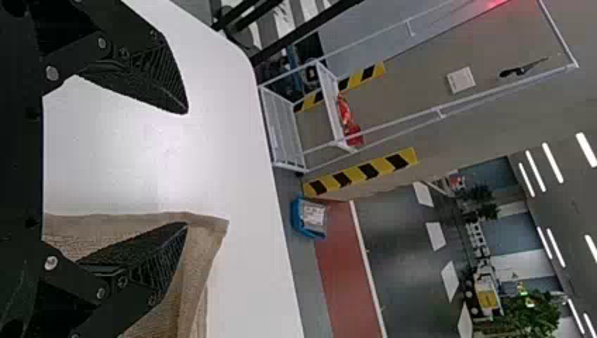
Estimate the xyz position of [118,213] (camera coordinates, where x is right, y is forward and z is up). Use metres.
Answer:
(-0.143, 0.241, -0.036)

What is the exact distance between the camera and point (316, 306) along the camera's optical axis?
1.864 meters

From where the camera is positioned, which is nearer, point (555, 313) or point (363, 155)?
point (363, 155)

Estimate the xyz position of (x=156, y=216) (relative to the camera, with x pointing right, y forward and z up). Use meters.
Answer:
(-0.117, 0.252, -0.040)

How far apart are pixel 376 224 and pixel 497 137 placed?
189.2 cm

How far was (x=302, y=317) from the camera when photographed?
5.610ft

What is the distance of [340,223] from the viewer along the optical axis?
8.449 feet

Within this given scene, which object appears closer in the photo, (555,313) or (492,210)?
(555,313)

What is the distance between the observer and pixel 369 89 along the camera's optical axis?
6.599 ft

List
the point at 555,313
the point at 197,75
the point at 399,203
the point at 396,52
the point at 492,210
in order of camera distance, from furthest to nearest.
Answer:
the point at 492,210 > the point at 555,313 > the point at 399,203 > the point at 396,52 > the point at 197,75

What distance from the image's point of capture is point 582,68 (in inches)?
56.63

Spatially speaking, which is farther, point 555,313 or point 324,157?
point 555,313

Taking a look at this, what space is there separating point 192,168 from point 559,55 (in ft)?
6.238

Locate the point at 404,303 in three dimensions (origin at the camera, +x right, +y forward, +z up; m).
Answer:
(1.167, 3.333, -1.494)

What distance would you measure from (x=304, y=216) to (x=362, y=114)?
0.762 m

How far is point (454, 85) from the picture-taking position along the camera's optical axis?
1729 millimetres

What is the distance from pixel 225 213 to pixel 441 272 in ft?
20.447

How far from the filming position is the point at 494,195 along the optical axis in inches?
479.18

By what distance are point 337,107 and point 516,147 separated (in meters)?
1.254

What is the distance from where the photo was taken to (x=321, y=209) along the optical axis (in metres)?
1.989

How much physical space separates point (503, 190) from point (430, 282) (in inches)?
378.31

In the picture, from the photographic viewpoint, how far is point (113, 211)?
0.238 meters

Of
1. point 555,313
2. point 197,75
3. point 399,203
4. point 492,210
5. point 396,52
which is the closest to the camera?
point 197,75
